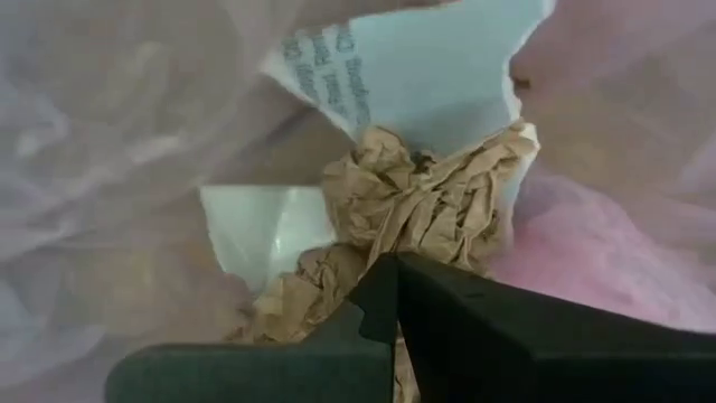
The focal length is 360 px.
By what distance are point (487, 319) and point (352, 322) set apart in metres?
0.024

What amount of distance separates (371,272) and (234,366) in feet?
0.180

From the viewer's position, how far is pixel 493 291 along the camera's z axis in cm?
6.8

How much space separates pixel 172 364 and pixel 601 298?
8.88 inches

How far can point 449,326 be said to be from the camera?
63 mm

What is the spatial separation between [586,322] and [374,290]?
0.041 meters

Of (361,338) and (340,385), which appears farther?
(361,338)

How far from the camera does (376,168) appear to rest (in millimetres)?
149

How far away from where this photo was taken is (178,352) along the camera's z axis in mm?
38

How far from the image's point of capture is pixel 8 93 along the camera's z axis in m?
0.245

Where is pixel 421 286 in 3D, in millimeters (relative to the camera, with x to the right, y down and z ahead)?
(14, 18, 81)

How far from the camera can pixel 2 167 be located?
0.247 metres

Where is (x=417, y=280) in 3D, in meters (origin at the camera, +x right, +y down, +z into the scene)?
(0.014, 0.018, 0.086)

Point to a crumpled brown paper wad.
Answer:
[431, 202]

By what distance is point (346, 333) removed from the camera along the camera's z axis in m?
0.062

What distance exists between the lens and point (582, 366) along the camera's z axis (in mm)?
36

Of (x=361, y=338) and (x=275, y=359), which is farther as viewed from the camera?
(x=361, y=338)
